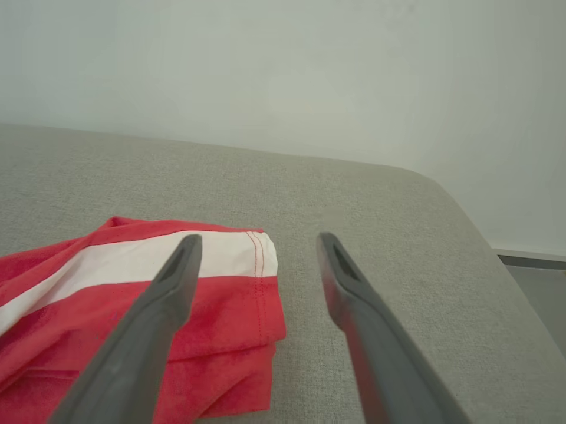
> How far into the scene is the spot at pixel 344,79, counting from the camera?
about 53.8 cm
> Tell me the distance from the viewpoint to the spot at pixel 437,68.
about 53.0 cm
> How far from the spot at pixel 344,79 is the spot at pixel 79,301?
about 52.7 cm
> How far off is the spot at pixel 259,155 from whoever took this picture?
about 44.7 cm
> depth of the spot at pixel 450,26
about 49.2 cm
> Checking: how far is the spot at pixel 346,376 from my camera right now?
about 20.7 cm
> which is deeper the spot at pixel 512,131 or the spot at pixel 79,301
the spot at pixel 512,131
